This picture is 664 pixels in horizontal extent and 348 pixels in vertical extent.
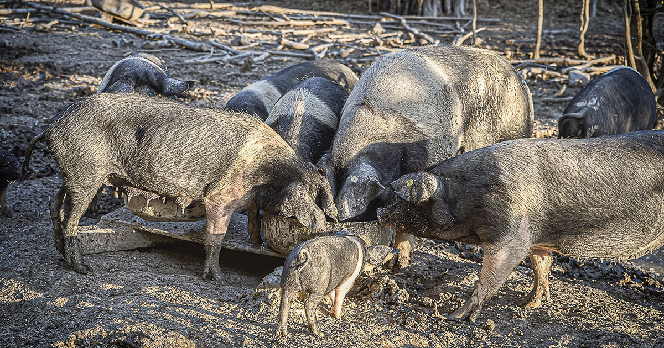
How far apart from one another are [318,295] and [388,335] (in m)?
0.50

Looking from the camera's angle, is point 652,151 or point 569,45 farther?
point 569,45

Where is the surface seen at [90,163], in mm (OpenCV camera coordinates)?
(-1544, -69, 3854)

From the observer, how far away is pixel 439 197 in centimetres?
367

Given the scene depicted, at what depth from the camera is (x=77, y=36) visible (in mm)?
11344

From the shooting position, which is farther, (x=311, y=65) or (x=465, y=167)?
(x=311, y=65)

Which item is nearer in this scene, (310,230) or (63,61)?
(310,230)

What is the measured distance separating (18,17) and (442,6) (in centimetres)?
989

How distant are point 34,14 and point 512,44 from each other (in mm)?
9941

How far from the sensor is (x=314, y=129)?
15.8ft

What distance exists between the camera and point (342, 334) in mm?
3309

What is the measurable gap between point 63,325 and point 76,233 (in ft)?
3.01

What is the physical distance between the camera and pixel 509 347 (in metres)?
3.43

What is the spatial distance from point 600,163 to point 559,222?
1.49 ft

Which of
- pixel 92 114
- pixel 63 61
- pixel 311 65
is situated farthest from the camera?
pixel 63 61

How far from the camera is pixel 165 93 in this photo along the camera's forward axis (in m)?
5.39

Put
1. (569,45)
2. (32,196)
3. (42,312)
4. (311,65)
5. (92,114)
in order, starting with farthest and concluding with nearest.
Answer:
(569,45) > (311,65) > (32,196) > (92,114) > (42,312)

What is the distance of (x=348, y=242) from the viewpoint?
3.48m

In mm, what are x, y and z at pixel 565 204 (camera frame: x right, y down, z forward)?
(1391, 183, 3588)

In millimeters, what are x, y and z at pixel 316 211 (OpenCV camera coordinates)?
(-95, 234, 3777)

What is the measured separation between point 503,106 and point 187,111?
2.71 metres

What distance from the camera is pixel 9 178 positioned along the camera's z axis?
4887 millimetres

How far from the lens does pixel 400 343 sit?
3324 mm
